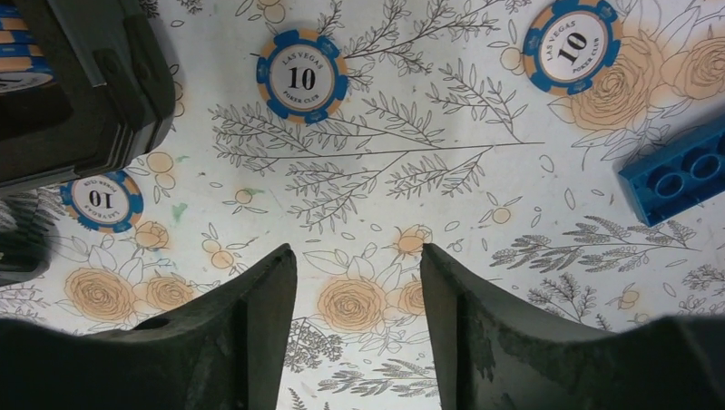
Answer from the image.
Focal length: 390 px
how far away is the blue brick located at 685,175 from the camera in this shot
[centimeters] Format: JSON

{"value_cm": 18.4}

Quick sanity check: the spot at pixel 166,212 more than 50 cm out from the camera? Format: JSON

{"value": false}

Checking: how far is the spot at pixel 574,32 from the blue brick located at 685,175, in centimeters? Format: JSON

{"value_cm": 8.9}

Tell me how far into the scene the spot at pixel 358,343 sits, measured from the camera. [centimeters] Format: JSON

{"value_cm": 24.3}

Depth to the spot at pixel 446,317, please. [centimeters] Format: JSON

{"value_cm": 10.7}

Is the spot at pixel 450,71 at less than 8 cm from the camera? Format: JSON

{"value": false}

